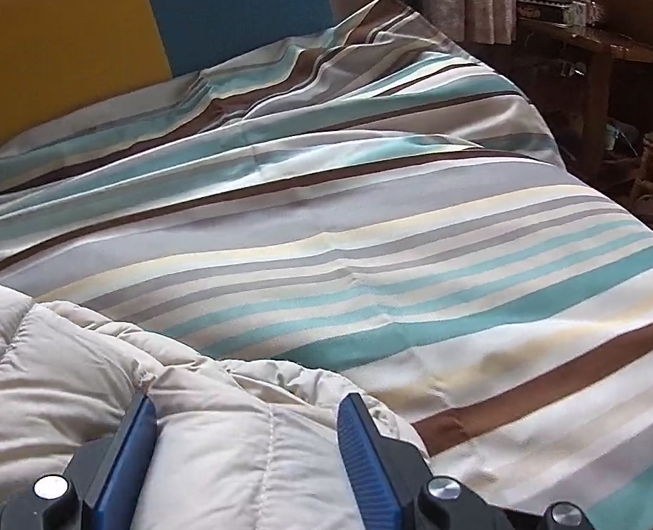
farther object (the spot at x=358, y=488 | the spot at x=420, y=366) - The spot at x=420, y=366.
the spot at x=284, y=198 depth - 0.308 m.
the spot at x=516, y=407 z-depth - 0.171 m.
